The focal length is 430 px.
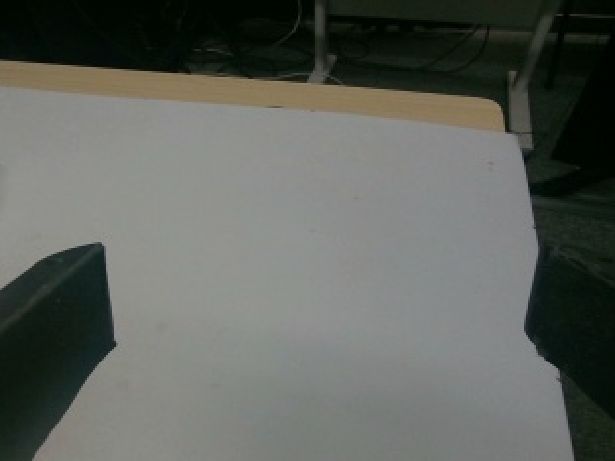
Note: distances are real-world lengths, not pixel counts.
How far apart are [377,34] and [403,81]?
0.422 metres

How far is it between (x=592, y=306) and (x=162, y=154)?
0.395m

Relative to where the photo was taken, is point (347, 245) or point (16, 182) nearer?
point (347, 245)

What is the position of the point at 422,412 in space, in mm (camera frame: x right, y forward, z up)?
(63, 241, -101)

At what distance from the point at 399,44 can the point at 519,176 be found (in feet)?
5.503

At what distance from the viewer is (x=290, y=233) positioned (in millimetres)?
334

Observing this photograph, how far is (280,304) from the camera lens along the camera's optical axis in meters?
0.290

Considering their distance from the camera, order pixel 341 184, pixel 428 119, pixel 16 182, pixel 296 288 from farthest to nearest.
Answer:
pixel 428 119, pixel 16 182, pixel 341 184, pixel 296 288

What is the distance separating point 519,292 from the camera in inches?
11.50

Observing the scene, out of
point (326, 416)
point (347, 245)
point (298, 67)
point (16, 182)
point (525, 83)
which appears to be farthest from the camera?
point (298, 67)

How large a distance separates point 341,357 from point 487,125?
0.314 meters

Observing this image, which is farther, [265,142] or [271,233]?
[265,142]

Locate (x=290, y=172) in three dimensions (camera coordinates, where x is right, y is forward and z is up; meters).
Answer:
(-0.016, 0.384, 0.052)

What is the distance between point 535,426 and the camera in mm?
235

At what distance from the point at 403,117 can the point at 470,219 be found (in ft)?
0.572

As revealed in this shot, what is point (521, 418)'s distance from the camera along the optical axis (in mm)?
238

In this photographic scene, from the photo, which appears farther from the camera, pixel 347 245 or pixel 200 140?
pixel 200 140

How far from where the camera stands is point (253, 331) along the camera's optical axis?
0.277 metres

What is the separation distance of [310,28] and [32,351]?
2.109 m

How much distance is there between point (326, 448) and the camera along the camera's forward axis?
0.228 m

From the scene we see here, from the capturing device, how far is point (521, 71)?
1.506 meters

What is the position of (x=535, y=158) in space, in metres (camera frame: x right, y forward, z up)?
(0.672, 1.315, 0.213)

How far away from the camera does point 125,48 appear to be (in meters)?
1.463
